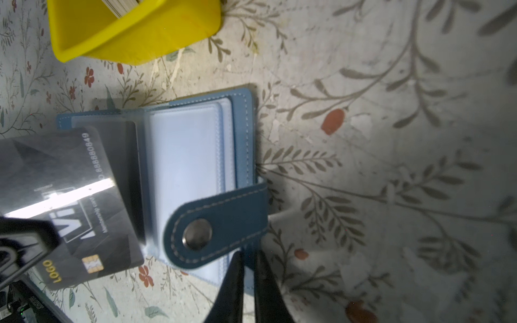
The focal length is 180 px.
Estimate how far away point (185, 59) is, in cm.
11.2
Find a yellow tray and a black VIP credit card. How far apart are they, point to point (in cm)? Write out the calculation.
Yellow tray: at (164, 25), depth ≈ 7.9 cm
Black VIP credit card: at (58, 186), depth ≈ 9.4 cm
Gap in the image plane ≈ 9.2 cm
Depth gap = 9.4 - 7.9 = 1.5 cm
Straight-line distance = √(gap in the image plane² + depth gap²) = √(9.2² + 1.5²) = 9.3 cm
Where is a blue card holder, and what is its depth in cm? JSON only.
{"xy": [234, 210], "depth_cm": 6.9}
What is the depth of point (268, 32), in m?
0.087
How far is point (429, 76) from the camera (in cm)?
6.4
